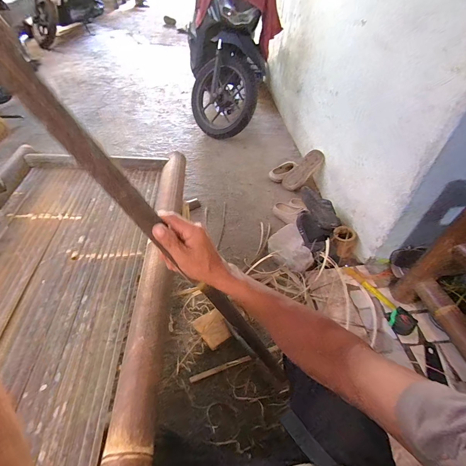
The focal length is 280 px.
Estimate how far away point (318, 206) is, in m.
1.204
